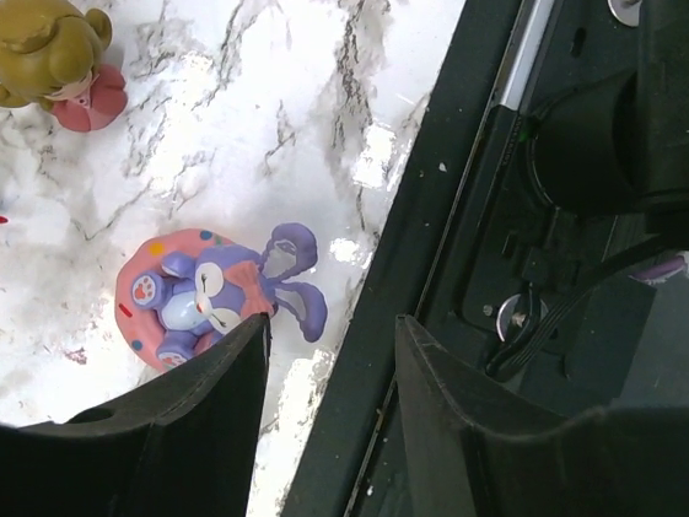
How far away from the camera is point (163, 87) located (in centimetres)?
21.0

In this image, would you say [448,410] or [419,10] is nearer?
[448,410]

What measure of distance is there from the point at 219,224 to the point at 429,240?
4.06 inches

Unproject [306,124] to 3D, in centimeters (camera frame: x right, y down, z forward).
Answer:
(-1.8, -6.2, 22.4)

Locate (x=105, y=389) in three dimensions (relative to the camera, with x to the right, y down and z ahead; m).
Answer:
(-0.104, 0.057, 0.208)

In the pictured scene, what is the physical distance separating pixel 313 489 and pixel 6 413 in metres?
0.139

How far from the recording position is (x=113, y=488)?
55 millimetres

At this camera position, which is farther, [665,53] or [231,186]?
[231,186]

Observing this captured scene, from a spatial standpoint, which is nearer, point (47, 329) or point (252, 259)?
point (252, 259)

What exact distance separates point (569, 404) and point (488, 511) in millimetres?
233

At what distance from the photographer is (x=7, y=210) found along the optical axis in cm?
19.7

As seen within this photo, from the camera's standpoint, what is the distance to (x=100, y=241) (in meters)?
0.206

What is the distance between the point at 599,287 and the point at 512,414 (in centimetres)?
21.9

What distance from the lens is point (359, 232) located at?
232 mm

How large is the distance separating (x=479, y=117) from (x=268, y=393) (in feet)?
0.572

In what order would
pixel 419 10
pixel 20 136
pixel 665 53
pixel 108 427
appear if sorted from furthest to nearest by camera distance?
pixel 419 10 → pixel 20 136 → pixel 665 53 → pixel 108 427

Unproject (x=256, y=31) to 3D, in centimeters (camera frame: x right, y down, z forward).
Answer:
(-4.0, -10.2, 21.8)

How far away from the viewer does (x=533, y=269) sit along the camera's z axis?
244 millimetres

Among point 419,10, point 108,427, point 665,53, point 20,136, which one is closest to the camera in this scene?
point 108,427

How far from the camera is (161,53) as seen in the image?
20.9 cm

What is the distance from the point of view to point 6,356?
0.652ft

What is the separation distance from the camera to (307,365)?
22.8 centimetres

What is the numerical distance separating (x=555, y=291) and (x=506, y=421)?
200 mm
